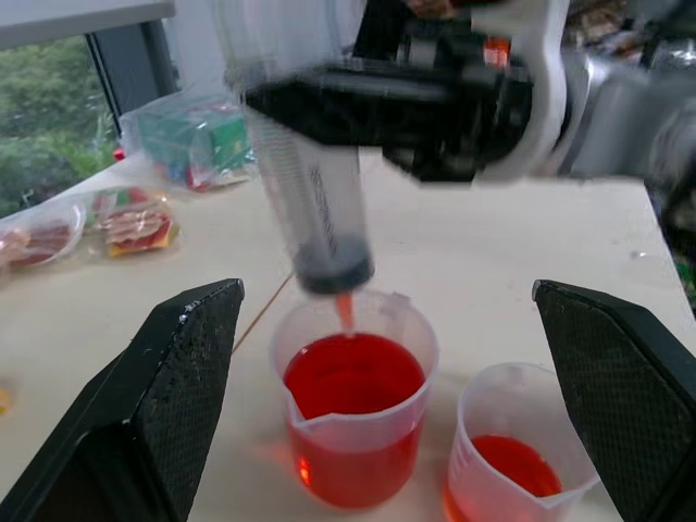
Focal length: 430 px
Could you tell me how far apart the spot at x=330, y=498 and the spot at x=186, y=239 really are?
33.5 centimeters

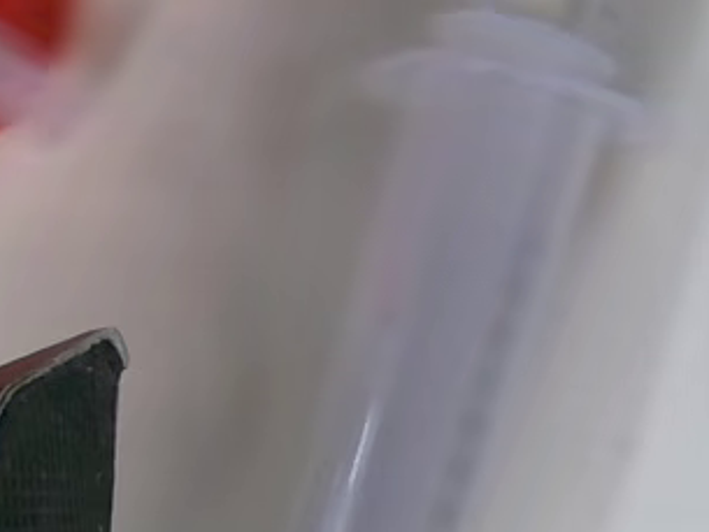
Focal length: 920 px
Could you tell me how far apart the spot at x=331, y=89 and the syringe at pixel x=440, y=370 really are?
5.8 centimeters

